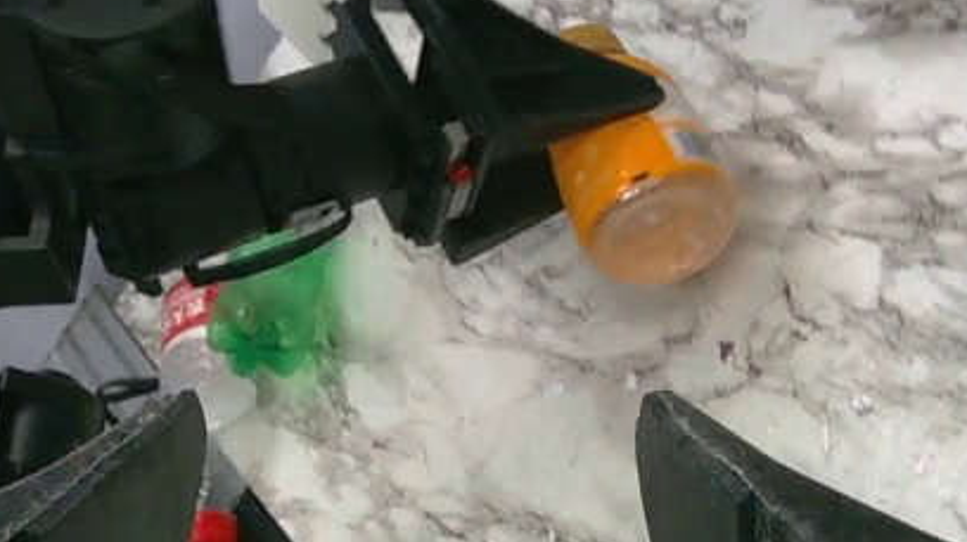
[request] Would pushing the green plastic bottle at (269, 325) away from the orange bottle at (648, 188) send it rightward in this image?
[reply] No.
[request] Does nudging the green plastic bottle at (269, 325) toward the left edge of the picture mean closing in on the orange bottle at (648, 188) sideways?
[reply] No.
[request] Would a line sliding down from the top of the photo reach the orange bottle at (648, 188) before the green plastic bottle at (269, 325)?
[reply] Yes.
